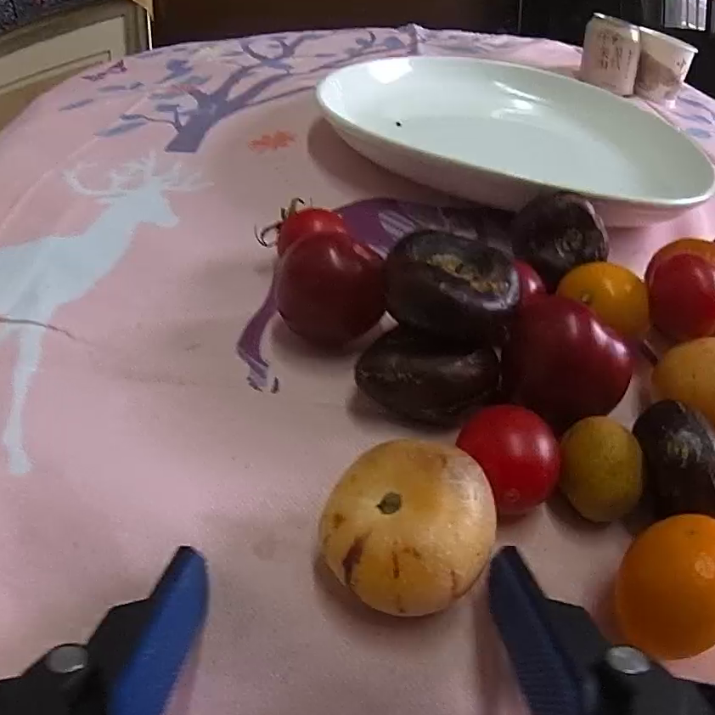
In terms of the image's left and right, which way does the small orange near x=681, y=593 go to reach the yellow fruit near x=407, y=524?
left

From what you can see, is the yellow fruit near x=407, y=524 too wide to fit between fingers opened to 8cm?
no

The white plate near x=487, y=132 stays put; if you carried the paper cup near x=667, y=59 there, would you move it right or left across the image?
left

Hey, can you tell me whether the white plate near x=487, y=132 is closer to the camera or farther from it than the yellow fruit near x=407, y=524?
farther

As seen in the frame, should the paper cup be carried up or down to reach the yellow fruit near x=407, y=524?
down

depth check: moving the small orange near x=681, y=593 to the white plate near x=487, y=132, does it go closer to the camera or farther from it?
farther

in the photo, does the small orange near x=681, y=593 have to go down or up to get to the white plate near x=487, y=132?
up

